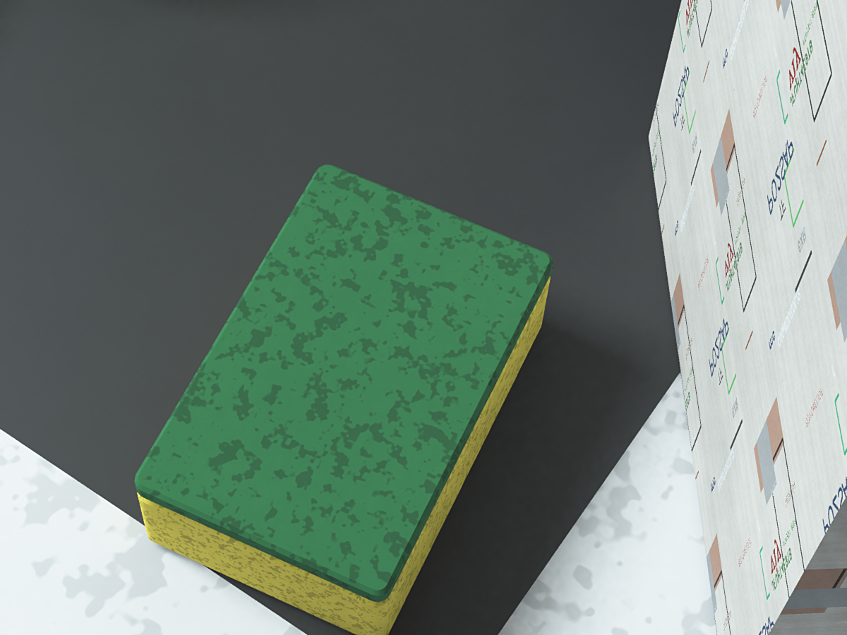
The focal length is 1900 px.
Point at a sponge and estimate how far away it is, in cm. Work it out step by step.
Position in the image: (345, 401)
Opposite edges: (247, 584), (434, 207)
Size in pixels = √((434 − 247)² + (584 − 207)²) = 421 px
True size ≈ 10.7 cm
Depth = focal length × true size / size in pixels = 1900 × 10.7 / 421 = 48.3 cm
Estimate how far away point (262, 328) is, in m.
0.473
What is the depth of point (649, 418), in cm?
50.3
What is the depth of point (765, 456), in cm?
41.6
